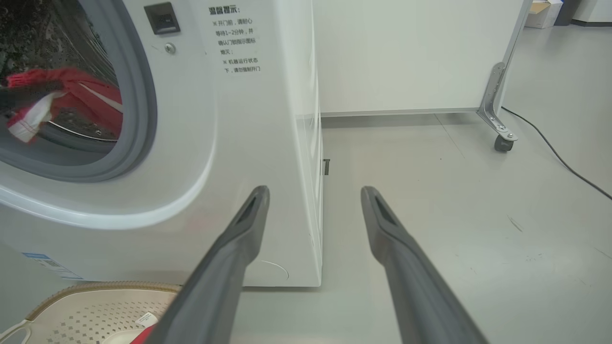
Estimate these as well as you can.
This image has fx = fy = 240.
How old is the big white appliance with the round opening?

The photo can't show how old the appliance is.

What distance separates the spot at pixel (88,259) from the camera? (in cm)

Approximately 39.1 cm.

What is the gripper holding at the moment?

The gripper isn't holding anything; its two fingers are apart with nothing between them.

Verify: the spot at pixel (48,194) has smaller depth from the camera than the spot at pixel (537,31).

Yes.

Find the depth of the smooth grey rubber gasket at pixel (140,95). (in cm)

Approximately 20.7 cm.

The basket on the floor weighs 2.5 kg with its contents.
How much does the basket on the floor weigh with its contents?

2.5 kg

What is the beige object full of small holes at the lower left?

It is a perforated basket, like one for laundry.

